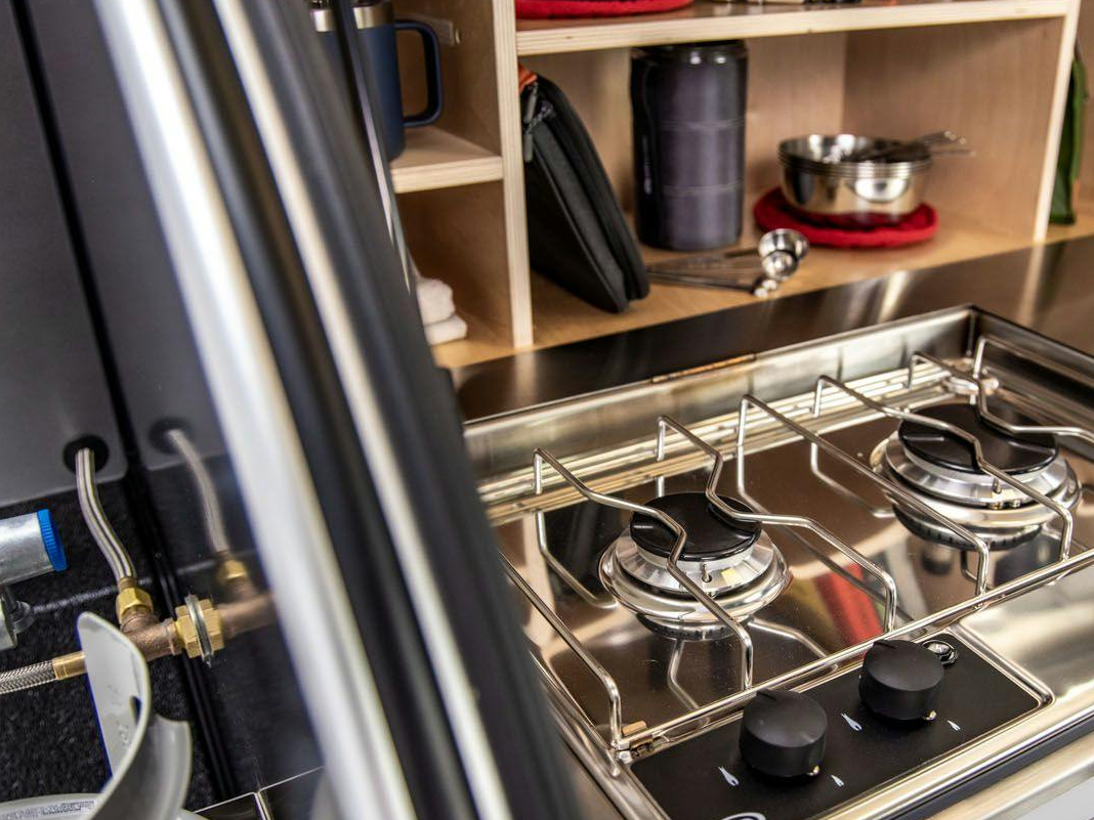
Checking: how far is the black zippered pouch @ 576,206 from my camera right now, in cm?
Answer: It's about 116 centimeters away.
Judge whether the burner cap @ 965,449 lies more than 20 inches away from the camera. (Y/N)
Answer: Y
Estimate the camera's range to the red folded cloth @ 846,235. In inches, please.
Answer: Estimated at 54 inches.
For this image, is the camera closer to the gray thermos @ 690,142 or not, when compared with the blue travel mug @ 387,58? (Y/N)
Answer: N
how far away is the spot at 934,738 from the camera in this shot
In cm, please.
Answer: Around 83 centimeters.
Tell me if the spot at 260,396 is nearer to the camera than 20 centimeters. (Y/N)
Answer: N
